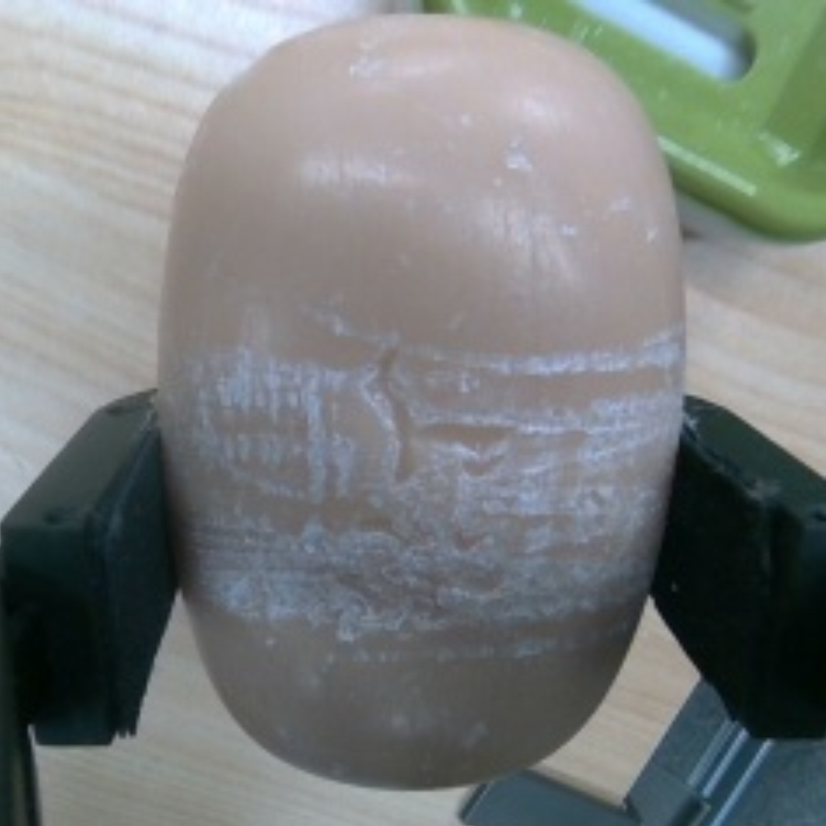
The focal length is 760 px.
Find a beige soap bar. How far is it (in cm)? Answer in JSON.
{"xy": [421, 327], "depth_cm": 6.9}
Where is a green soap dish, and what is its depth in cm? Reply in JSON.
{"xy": [803, 96], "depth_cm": 14.4}
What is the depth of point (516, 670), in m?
0.080
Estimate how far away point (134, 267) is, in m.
0.155
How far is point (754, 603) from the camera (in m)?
0.072
